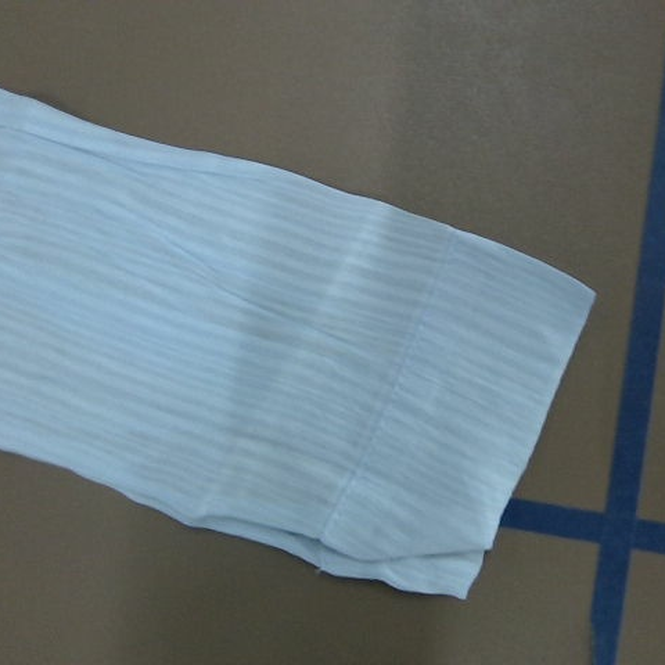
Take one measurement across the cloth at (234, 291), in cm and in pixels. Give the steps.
Actual size ~ 12.2 cm
Edge pixels: (160, 509), (276, 169)
Size in pixels = sqrt((276 - 160)**2 + (509 - 169)**2) = 359 px
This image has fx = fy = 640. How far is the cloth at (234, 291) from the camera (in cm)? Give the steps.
Distance = focal length * actual size / size in pixels = 640 * 12.2 / 359 = 21.7 cm
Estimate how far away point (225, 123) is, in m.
0.223
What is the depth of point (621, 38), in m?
0.217
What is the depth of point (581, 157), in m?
0.215
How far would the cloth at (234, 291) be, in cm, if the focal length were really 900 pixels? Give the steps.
Distance = focal length * actual size / size in pixels = 900 * 12.2 / 359 = 30.6 cm
